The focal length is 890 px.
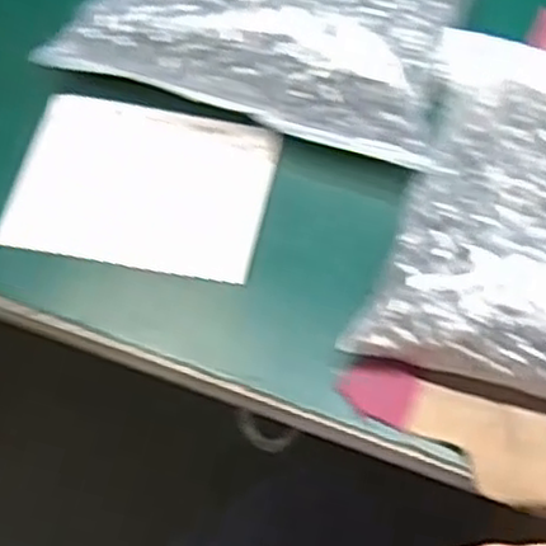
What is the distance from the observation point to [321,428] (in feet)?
1.211

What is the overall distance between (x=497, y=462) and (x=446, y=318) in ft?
0.203

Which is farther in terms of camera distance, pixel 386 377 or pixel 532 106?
pixel 532 106

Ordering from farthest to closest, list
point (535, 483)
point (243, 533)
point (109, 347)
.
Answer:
point (243, 533), point (109, 347), point (535, 483)

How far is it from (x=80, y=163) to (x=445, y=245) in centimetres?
17.6

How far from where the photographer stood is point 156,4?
429 mm

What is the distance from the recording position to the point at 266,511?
78.4 cm

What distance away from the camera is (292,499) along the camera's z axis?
788 mm

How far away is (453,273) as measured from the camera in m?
0.362

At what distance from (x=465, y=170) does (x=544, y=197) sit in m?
0.037

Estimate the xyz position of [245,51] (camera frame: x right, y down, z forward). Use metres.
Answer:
(-0.012, -0.102, 0.414)

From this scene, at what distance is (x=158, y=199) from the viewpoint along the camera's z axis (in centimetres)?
42.1

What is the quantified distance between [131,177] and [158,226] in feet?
0.096

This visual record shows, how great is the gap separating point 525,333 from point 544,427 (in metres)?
0.040

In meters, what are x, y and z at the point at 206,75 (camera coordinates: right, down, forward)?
(-0.031, -0.092, 0.423)

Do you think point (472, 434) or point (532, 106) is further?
point (532, 106)

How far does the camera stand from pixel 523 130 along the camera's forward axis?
40.0cm

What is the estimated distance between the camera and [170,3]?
0.427m

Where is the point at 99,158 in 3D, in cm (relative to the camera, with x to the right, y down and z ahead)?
(-8.1, -5.4, 42.8)

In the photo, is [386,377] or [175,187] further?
[175,187]

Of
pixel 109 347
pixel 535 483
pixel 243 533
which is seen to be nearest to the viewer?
pixel 535 483

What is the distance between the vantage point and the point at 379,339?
14.27 inches

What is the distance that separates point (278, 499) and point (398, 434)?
449mm
